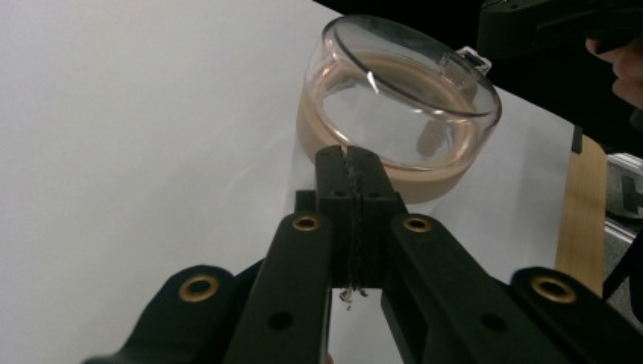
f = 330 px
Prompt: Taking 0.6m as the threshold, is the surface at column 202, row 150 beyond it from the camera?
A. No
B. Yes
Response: A. No

